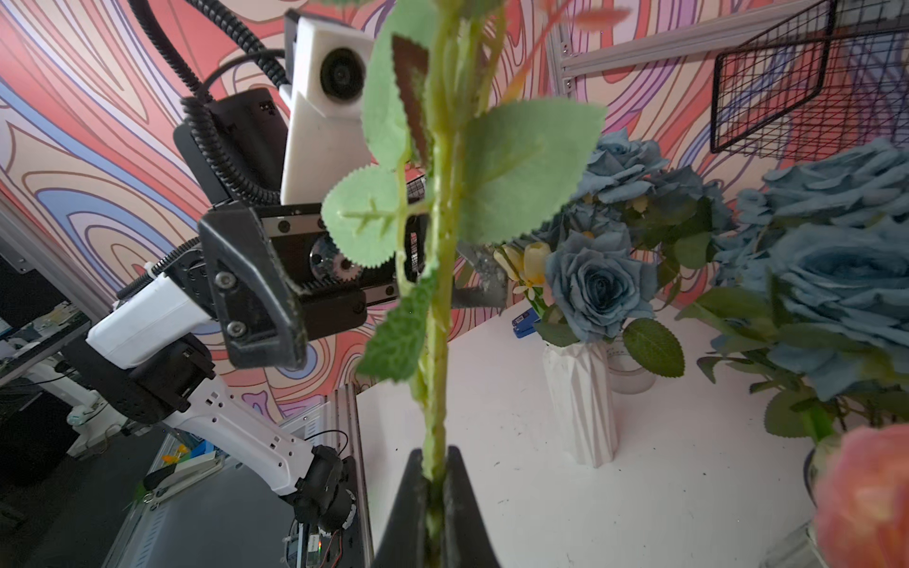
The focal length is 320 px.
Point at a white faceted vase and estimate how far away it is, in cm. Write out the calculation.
Pixel: (585, 394)
Edge pixels: (554, 408), (612, 399)
Size in the image = √((612 - 554)² + (408 - 399)²) = 59 px
Actual size ≈ 7.7 cm
Distance from the camera = focal length · actual size / size in the image = 320 · 7.7 / 59 = 41.8 cm
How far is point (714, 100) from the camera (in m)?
0.309
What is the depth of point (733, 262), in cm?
24.1
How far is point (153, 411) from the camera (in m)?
0.362
